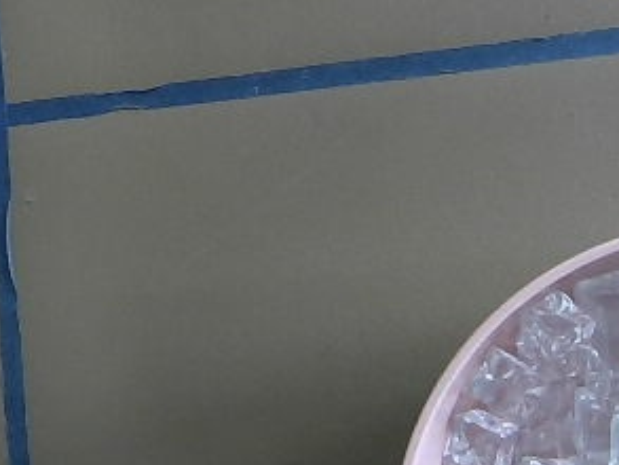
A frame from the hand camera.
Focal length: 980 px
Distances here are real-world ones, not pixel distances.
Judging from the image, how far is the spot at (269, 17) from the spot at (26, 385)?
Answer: About 18.6 cm.
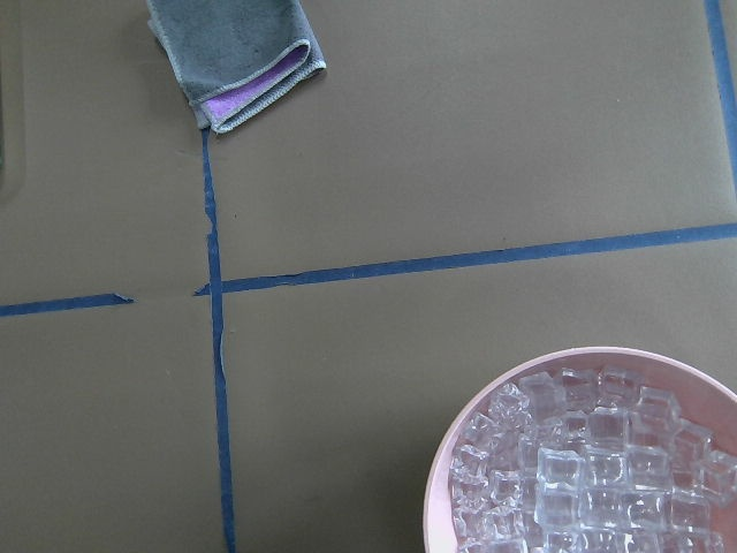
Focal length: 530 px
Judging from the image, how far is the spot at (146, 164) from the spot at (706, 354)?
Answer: About 46.4 cm.
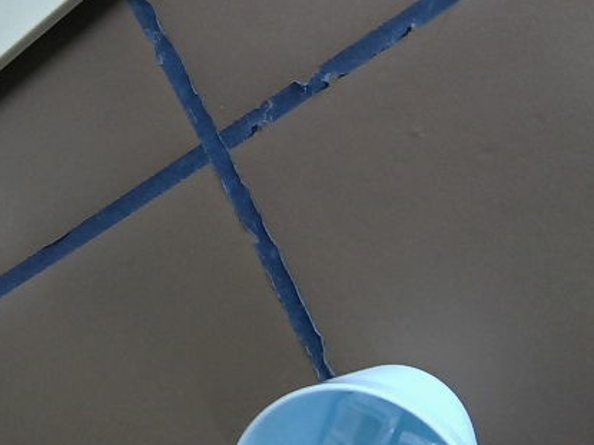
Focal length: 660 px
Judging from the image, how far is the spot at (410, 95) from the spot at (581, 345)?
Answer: About 11.3 cm.
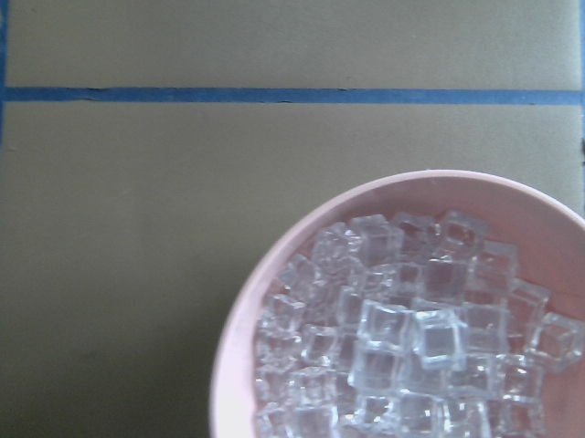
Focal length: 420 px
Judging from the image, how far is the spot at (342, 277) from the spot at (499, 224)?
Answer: About 8.9 cm.
